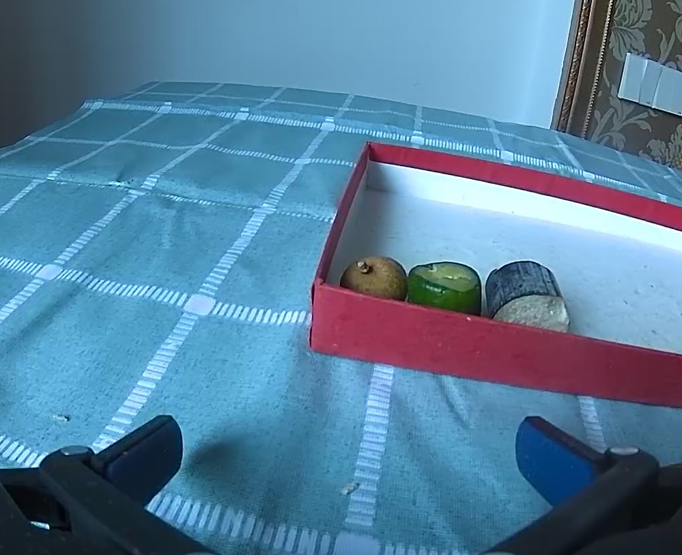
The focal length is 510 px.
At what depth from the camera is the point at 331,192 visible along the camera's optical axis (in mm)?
352

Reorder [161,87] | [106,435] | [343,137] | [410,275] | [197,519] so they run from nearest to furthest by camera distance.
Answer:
1. [197,519]
2. [106,435]
3. [410,275]
4. [343,137]
5. [161,87]

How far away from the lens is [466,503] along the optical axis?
0.151 meters

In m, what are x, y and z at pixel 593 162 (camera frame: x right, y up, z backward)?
(0.286, 0.133, -0.519)

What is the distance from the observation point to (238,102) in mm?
564

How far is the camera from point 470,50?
2.616ft

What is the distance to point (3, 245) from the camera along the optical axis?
0.828 ft

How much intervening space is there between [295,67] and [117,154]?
1.607 feet

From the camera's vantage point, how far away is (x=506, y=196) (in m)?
0.341

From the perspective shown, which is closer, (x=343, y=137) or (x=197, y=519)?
(x=197, y=519)

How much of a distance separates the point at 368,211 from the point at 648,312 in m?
0.185

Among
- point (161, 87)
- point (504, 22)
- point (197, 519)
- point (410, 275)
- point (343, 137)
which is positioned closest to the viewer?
point (197, 519)

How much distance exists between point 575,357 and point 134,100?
0.521 metres

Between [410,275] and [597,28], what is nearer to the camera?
[410,275]

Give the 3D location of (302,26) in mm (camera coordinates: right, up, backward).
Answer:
(-64, 409, -758)

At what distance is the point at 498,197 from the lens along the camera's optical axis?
34.2 centimetres

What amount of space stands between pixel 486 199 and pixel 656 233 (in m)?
0.139

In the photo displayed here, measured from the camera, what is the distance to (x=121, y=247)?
265 mm

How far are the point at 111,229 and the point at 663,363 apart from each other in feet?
0.966

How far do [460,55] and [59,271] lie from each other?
0.766m

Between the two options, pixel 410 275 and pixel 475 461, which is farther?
pixel 410 275

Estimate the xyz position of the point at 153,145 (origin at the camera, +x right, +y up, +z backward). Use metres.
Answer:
(-0.160, 0.114, -0.407)

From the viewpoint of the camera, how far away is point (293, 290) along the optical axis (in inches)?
9.66
